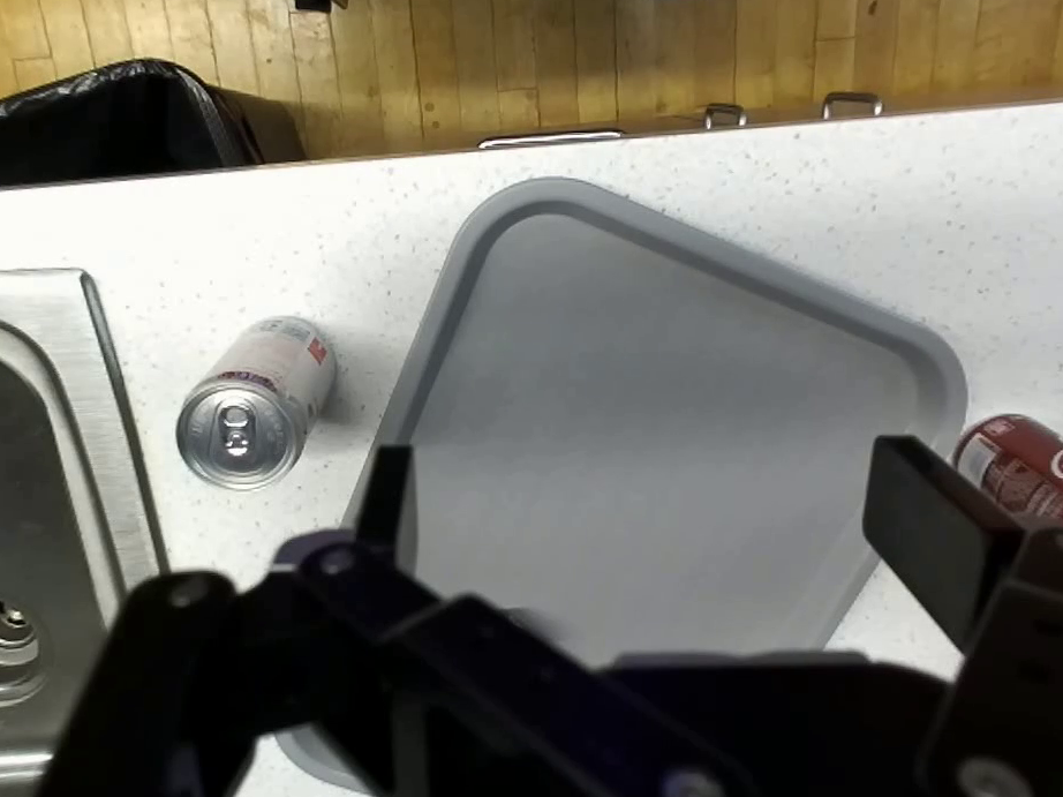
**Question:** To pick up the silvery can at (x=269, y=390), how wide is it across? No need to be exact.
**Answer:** It measures about 5 centimetres.

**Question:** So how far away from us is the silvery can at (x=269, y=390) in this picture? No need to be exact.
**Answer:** It's roughly 37 centimetres from the lens.

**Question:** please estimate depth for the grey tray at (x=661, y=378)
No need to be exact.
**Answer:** Estimated at 48 centimetres.

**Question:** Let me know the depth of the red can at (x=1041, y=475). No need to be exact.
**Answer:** Roughly 43 centimetres.

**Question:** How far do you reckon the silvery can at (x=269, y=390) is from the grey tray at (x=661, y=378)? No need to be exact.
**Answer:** It's about 22 centimetres.

